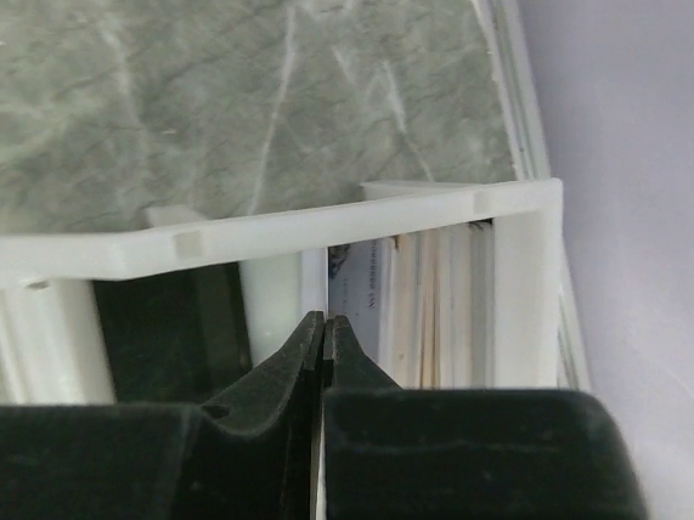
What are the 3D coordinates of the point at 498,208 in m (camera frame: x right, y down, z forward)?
(0.050, -0.017, 0.156)

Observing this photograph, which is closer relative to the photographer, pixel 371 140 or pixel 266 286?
pixel 266 286

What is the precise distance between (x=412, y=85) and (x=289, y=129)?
0.063 metres

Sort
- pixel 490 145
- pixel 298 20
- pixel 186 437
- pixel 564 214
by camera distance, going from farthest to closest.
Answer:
pixel 564 214
pixel 490 145
pixel 298 20
pixel 186 437

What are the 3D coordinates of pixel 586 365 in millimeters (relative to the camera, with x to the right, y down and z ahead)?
(167, 74, 332)

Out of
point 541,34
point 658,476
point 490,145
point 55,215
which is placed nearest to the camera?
point 55,215

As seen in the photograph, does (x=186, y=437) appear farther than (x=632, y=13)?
No

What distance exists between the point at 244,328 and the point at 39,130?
0.341 ft

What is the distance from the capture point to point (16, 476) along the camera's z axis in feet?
0.100

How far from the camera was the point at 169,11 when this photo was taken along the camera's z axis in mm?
175

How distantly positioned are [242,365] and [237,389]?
4.64 inches

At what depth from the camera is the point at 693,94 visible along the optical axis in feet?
0.714

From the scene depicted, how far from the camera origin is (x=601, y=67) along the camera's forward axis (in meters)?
0.250

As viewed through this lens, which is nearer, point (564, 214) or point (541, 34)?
point (541, 34)

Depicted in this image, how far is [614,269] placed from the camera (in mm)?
300

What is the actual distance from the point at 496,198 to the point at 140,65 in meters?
0.135

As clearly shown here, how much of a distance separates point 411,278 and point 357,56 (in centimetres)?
9.9

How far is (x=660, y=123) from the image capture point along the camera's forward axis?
0.774ft

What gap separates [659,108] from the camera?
23.3 centimetres

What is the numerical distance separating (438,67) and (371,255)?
0.335 feet

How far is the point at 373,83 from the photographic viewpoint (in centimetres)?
21.2

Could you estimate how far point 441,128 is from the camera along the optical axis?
230 millimetres

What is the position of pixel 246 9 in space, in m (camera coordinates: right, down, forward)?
(-0.039, -0.097, 0.185)
